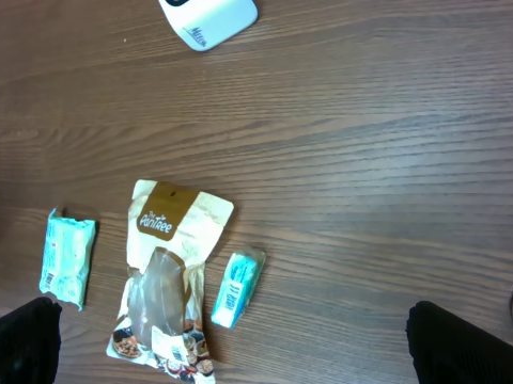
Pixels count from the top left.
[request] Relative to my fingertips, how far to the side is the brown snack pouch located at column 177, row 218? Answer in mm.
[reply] 72 to the left
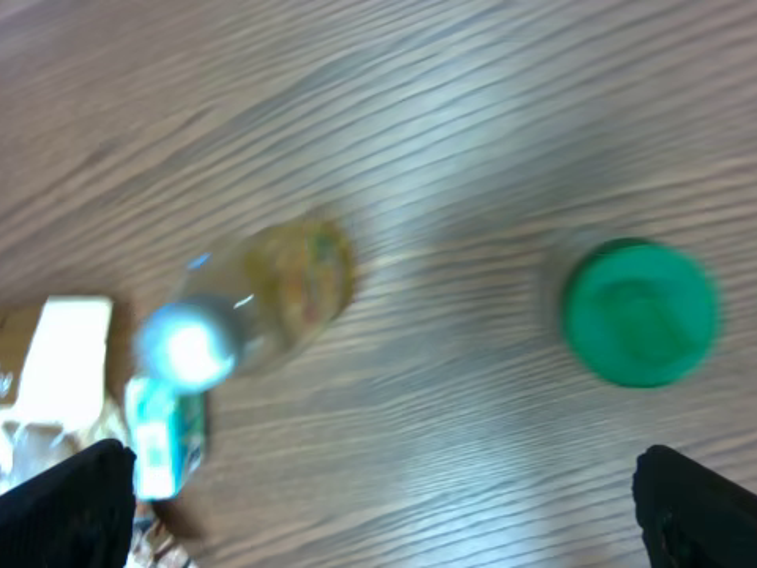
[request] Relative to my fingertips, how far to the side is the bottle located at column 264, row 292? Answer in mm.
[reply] 52 to the left
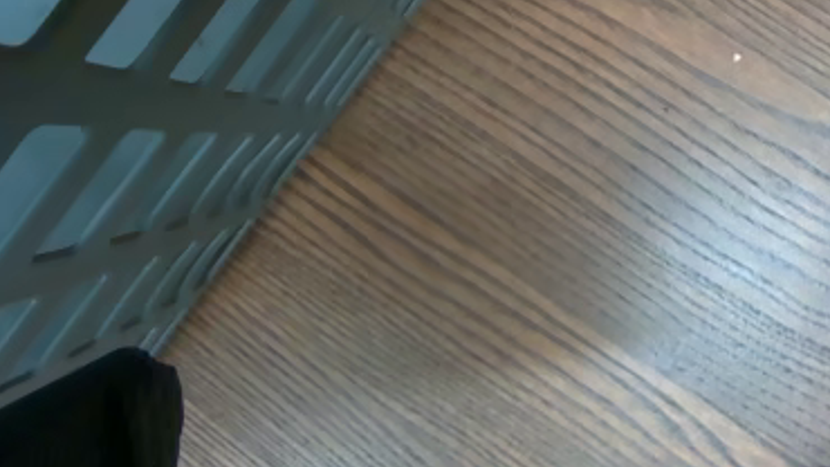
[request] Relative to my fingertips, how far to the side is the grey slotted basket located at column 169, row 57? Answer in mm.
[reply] 62 to the left
